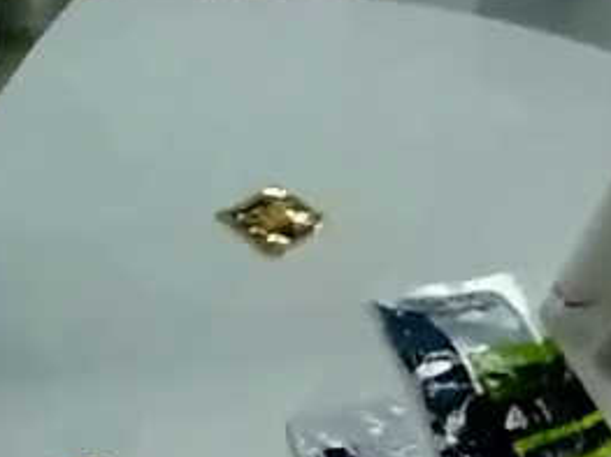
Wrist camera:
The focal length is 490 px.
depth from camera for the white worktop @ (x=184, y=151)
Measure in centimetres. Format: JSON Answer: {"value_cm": 43.7}
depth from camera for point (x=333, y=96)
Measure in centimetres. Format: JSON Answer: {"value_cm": 57.2}
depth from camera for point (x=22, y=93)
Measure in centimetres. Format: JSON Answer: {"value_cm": 50.6}
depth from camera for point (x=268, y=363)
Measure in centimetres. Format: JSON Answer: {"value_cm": 27.5}
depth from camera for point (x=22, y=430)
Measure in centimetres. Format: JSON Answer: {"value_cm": 21.7}
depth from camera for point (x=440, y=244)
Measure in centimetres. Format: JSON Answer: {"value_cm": 37.8}
